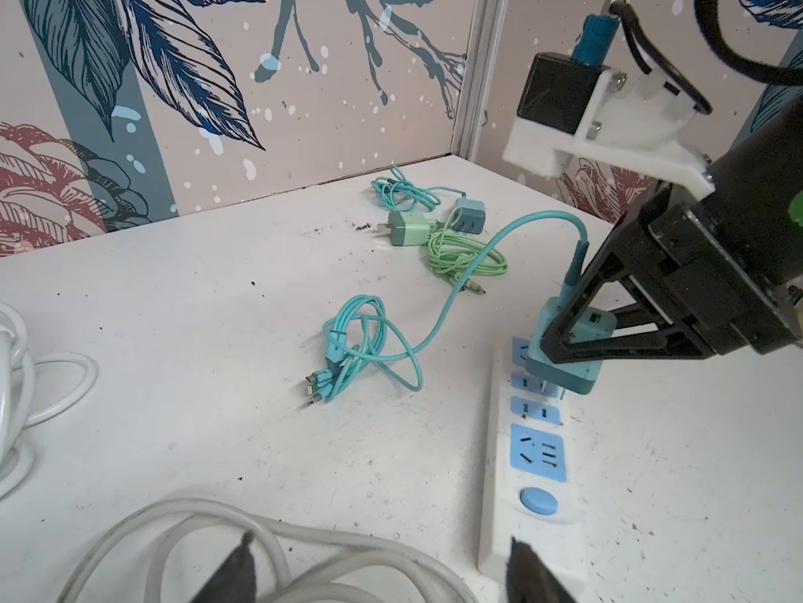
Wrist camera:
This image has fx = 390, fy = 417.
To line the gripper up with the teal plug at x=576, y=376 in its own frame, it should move 12.2 cm right and 4.0 cm down.
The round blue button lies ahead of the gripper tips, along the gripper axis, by 10.0 cm.
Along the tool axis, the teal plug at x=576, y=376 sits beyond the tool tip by 13.9 cm.
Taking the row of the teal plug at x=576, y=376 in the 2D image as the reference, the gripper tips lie below it.
